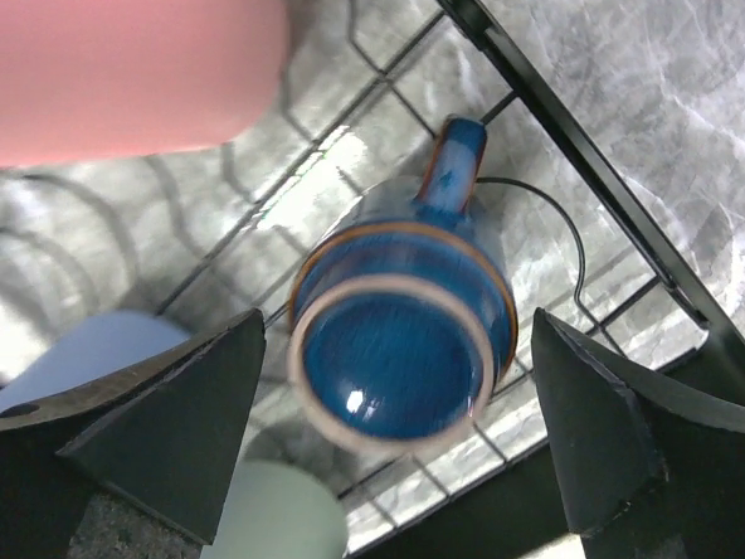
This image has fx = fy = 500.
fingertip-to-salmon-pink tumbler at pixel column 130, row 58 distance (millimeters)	95
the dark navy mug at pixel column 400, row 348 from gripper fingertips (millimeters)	32
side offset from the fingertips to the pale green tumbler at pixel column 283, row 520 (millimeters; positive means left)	52
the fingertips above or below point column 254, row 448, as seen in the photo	above
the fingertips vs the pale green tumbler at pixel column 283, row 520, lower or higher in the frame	higher
